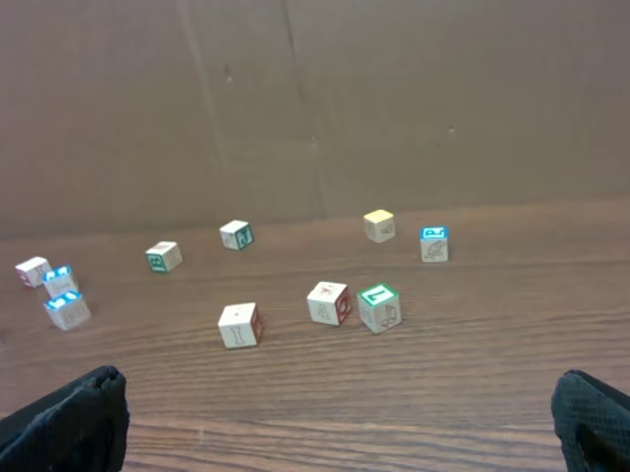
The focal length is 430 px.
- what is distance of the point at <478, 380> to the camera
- I'd estimate 0.317 metres.
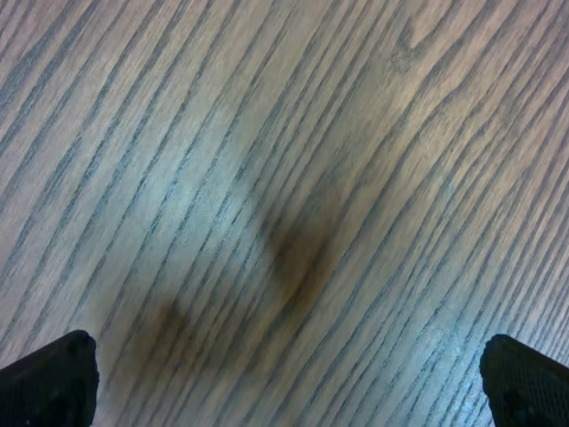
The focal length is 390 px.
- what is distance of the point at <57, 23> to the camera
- I'd estimate 0.143 metres.
